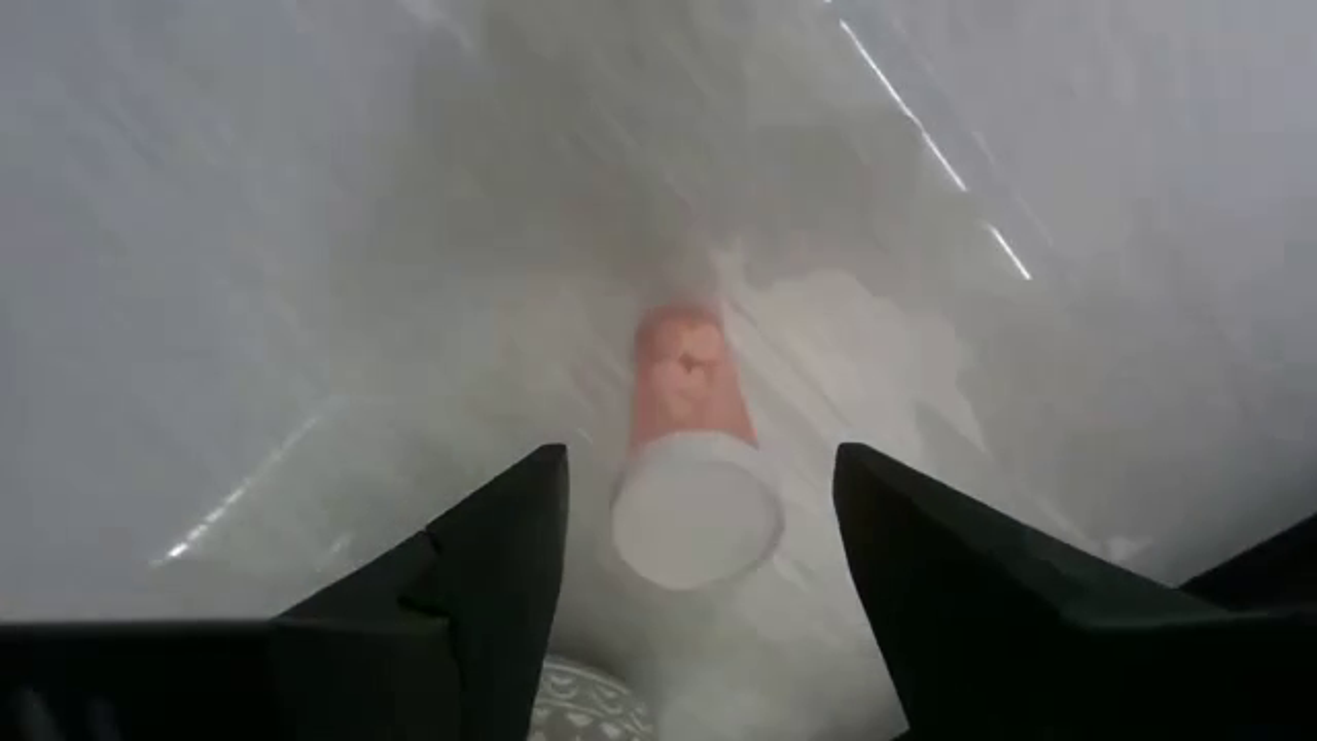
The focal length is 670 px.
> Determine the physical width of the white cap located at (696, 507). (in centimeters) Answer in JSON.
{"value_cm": 2.6}
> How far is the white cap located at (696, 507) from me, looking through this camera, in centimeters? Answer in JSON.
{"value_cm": 10.5}
